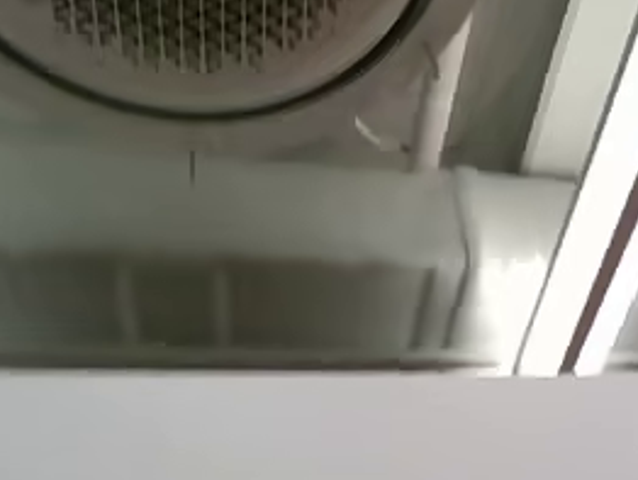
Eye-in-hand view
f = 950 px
Operator: Which has the larger distance to the camera, the spot at (495, 193) or the spot at (415, 398)?
Robot: the spot at (495, 193)
Operator: Which has the larger distance to the camera, the spot at (305, 330) or the spot at (605, 45)?
Robot: the spot at (305, 330)
Operator: From the viewpoint of this shot, is the spot at (495, 47) under 1 metre away?
Robot: nope
